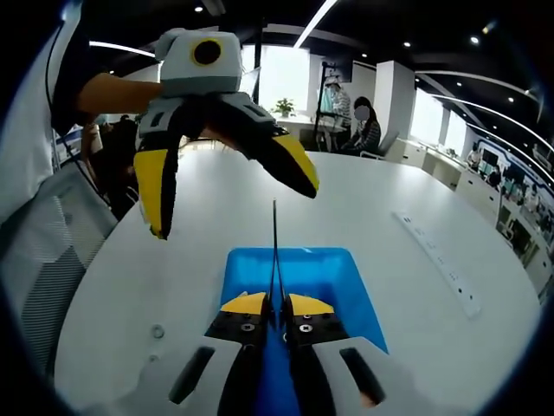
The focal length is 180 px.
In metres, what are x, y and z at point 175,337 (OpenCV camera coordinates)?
(-0.102, 0.123, 0.128)

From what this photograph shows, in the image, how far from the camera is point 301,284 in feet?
0.64

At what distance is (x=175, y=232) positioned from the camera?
0.849 ft

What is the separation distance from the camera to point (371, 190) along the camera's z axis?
1.462 feet

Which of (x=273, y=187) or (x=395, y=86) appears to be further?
(x=395, y=86)

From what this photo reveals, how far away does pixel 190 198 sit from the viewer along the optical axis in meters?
0.35

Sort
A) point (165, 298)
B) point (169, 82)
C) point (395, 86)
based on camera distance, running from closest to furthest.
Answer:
point (169, 82) → point (165, 298) → point (395, 86)

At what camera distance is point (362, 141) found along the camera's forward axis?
1.79m

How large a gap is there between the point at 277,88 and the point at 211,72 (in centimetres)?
405.7

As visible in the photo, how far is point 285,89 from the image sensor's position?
3297 millimetres

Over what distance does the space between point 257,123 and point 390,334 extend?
0.796 ft

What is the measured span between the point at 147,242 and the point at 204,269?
119mm

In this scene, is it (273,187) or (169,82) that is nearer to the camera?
(169,82)

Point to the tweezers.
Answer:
(275, 247)

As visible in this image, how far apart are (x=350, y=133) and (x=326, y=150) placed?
17.80 inches

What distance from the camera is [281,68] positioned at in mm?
3030

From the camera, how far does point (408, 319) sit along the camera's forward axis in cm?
15.0

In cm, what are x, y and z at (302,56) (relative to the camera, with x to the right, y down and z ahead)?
(53.2, -344.9, 290.9)
